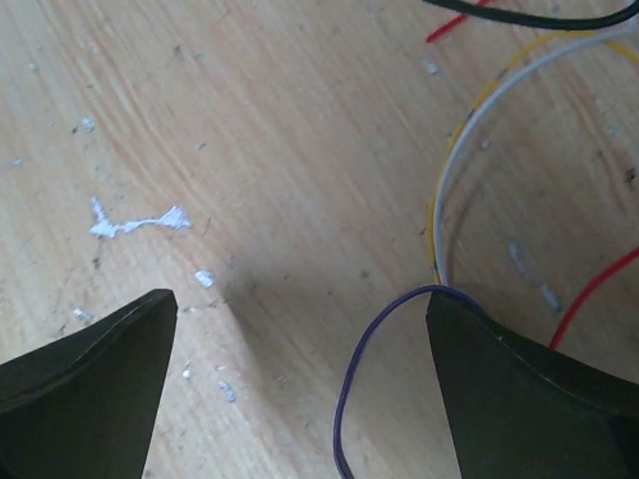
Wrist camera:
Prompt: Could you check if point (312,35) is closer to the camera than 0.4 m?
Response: yep

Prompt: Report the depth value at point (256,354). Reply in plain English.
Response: The distance between the lens and point (256,354) is 0.168 m.

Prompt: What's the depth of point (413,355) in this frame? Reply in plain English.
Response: Point (413,355) appears at a camera distance of 0.156 m.

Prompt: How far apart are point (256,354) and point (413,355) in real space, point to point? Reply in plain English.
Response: Measured in 3D, the distance from point (256,354) to point (413,355) is 0.052 m.

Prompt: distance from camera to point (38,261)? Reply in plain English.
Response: Looking through the camera, point (38,261) is about 0.190 m away.

